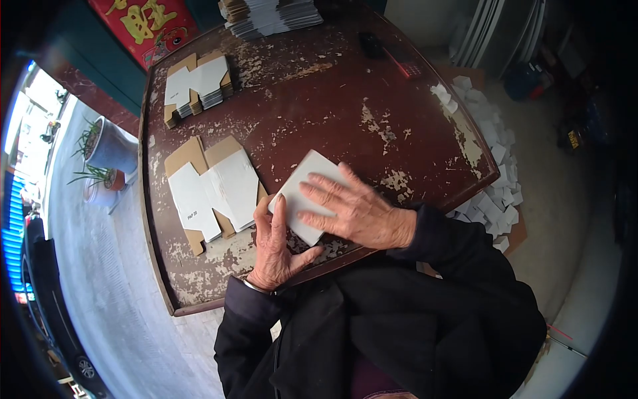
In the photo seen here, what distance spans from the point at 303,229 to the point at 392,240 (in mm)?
125

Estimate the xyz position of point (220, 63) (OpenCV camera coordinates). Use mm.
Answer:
(-252, -362, 418)

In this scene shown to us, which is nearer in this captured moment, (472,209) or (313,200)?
(313,200)

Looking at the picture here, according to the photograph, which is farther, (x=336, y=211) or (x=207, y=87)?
(x=207, y=87)

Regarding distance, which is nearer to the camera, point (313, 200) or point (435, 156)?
point (313, 200)

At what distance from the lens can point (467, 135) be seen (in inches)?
15.80

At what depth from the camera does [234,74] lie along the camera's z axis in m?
0.45

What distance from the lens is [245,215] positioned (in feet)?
1.21

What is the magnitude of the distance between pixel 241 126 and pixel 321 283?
1.221 ft

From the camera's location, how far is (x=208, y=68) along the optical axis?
0.42 meters

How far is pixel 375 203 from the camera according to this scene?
263 millimetres

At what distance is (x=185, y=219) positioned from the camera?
1.224 feet

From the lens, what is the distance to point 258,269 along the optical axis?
309 mm

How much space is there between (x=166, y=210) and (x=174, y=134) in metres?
0.20

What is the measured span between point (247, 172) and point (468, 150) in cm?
51.8

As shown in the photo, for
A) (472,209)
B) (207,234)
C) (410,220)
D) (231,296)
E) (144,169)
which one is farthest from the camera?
(472,209)

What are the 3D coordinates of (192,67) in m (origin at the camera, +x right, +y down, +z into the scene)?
(-0.358, -0.382, 0.427)

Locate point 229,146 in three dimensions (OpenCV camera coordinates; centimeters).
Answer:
(-18.3, -11.3, 40.7)

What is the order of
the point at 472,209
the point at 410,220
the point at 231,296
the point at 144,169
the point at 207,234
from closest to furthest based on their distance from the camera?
1. the point at 410,220
2. the point at 231,296
3. the point at 207,234
4. the point at 144,169
5. the point at 472,209

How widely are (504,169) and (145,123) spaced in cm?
155.9

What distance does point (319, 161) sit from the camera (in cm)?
30.2

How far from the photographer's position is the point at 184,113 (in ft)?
1.37

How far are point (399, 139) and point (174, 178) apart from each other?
51.5 cm
